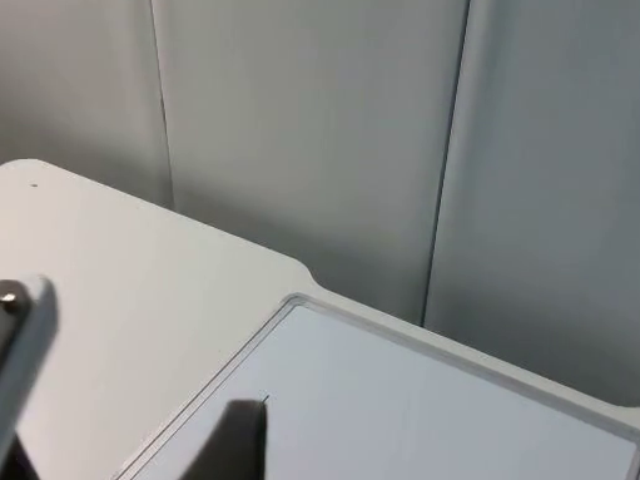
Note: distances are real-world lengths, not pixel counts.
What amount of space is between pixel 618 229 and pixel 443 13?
261 mm

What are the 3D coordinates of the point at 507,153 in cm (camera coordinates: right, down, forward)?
(18.3, -8.4, 75.5)

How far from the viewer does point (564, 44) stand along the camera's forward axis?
66.9 centimetres

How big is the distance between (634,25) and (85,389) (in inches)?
23.30

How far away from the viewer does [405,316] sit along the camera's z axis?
956mm

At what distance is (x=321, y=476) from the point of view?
2.194ft

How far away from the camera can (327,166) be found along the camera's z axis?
896 mm

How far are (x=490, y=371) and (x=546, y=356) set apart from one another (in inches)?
4.44

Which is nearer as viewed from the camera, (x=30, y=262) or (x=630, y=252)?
(x=630, y=252)

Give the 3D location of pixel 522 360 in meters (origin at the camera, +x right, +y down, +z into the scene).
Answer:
(0.232, 0.138, 0.884)

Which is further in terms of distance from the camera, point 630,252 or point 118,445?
point 630,252

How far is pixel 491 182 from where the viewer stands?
783 millimetres

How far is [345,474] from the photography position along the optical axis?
26.47 inches

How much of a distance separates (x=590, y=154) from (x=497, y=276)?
0.184m

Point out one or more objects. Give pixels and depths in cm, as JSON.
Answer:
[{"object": "grey partition wall", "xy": [309, 118], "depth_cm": 87.3}]

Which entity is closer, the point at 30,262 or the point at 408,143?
the point at 408,143

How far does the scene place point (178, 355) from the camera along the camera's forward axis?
0.791m

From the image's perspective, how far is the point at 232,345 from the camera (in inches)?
31.73
